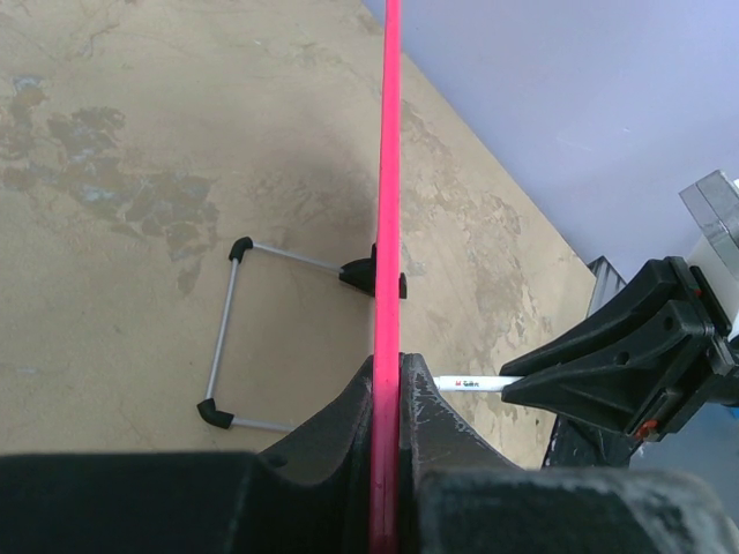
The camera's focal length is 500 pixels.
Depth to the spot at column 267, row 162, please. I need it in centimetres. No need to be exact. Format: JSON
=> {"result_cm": 50}
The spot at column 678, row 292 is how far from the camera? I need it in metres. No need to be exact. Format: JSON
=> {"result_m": 0.26}
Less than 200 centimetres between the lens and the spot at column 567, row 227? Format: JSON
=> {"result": true}
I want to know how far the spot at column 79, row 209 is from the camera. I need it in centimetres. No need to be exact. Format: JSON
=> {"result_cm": 37}
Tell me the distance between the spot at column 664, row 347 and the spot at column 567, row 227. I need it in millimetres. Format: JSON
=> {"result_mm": 655}
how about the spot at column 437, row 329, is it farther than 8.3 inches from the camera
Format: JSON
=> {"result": true}
